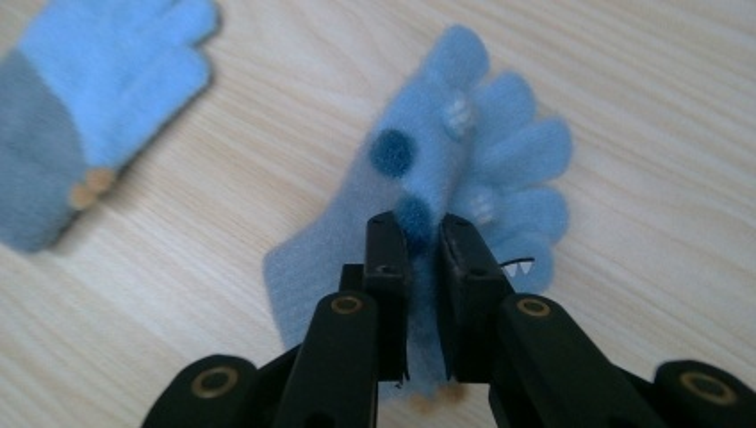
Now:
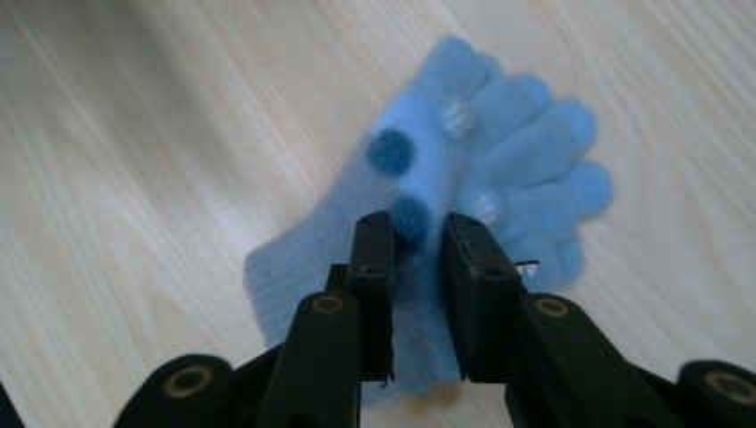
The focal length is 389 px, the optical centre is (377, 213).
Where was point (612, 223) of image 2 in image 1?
[231, 38]
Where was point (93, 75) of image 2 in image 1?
out of view
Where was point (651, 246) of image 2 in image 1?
[265, 42]
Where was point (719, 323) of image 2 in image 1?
[330, 76]
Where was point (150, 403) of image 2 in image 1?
on the gripper
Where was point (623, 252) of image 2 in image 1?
[245, 55]
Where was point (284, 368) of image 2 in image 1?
on the gripper
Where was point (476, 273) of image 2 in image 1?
on the gripper
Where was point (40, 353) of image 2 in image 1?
out of view
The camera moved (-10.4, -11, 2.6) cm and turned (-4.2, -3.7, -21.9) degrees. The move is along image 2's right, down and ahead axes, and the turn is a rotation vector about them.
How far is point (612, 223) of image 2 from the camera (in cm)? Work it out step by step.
Match in image 1: (231, 38)
Lens distortion: small
With the camera's turn undone = (231, 38) rotated by (4.2, 3.7, 21.9) degrees = (335, -33)
Parallax in x = 335 - 612 = -277 px
Pixels from centre = 335 - 377 = -42 px
Depth = (focal length · move right - pixels from centre · move ahead) / parallax = (389 · (-10.4) - (-42) · 2.6) / (-277) = (-4045.6 - (-109.2)) / (-277) = -3936.4 / (-277) = 14.2 cm
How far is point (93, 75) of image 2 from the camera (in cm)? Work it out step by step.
Match in image 1: out of view, so can't triangulate
Depth ≈ 16.3 cm
